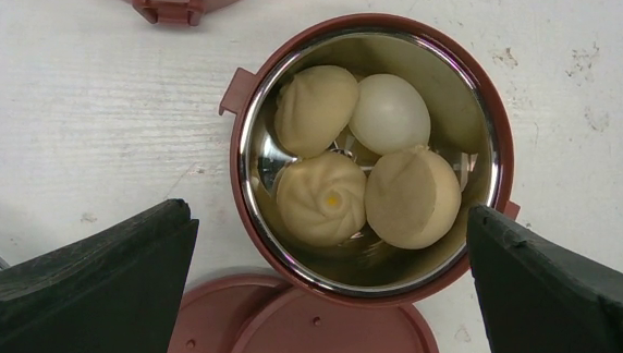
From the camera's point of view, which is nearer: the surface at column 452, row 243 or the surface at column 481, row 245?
the surface at column 481, row 245
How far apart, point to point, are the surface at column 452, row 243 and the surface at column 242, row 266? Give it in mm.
137 mm
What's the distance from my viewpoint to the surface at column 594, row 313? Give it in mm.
70 mm
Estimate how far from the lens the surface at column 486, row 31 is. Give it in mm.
339 mm
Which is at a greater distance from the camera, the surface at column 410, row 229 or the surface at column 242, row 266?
the surface at column 242, row 266
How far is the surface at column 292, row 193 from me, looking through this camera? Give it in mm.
282 mm
